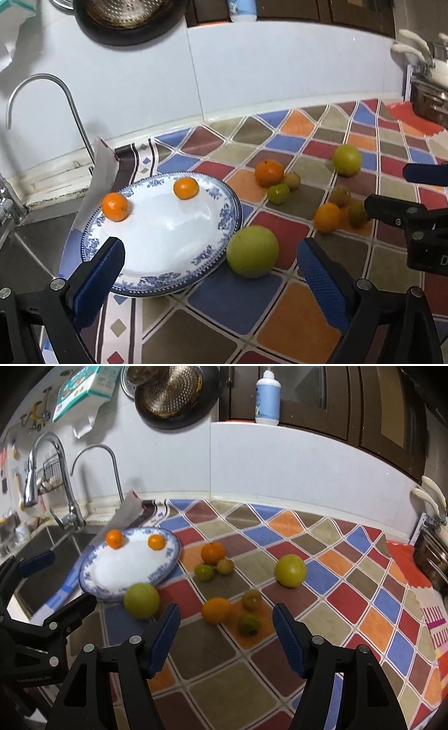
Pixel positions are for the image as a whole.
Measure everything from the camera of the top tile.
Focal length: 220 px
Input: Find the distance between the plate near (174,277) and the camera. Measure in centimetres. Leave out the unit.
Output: 19.8
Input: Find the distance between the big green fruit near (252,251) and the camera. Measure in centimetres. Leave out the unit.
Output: 18.1
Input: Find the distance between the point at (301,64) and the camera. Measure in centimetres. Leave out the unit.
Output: 43.5
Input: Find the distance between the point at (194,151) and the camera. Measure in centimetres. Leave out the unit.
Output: 44.2
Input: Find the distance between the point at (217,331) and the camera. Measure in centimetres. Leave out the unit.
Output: 15.8
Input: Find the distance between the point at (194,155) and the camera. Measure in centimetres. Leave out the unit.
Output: 42.8
